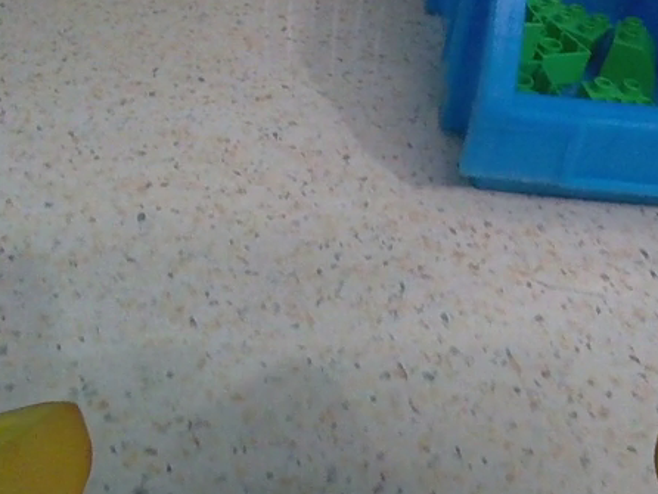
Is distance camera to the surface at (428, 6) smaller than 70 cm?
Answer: Yes.
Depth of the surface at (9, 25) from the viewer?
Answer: 33.2 cm.
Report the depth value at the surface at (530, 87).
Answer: 27.9 cm.
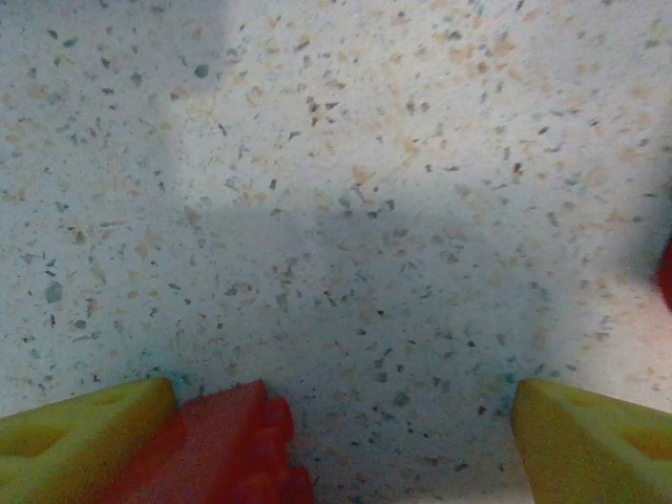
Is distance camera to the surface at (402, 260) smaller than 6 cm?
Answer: No.
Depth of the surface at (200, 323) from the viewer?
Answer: 9.5 cm.
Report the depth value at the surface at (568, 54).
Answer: 9.4 cm.
